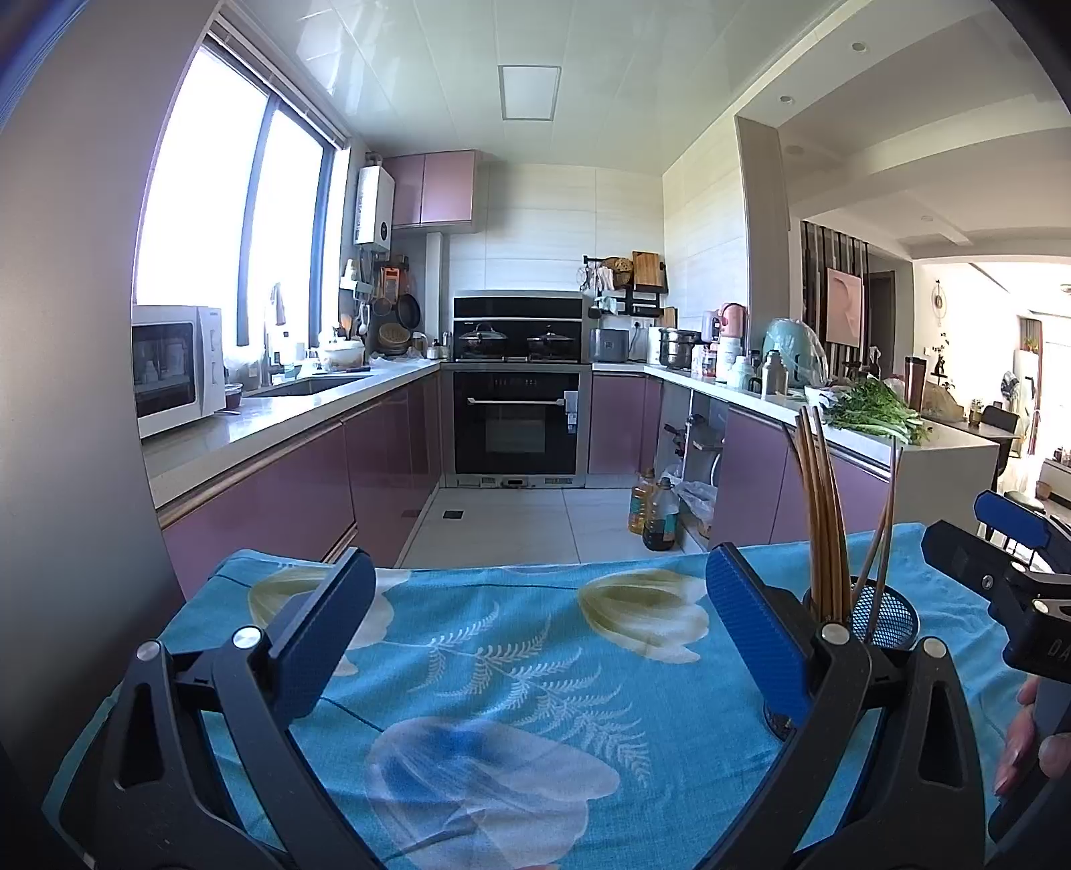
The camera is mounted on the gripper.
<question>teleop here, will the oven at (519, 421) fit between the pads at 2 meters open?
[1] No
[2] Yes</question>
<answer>2</answer>
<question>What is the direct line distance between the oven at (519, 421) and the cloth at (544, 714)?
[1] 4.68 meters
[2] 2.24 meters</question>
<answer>2</answer>
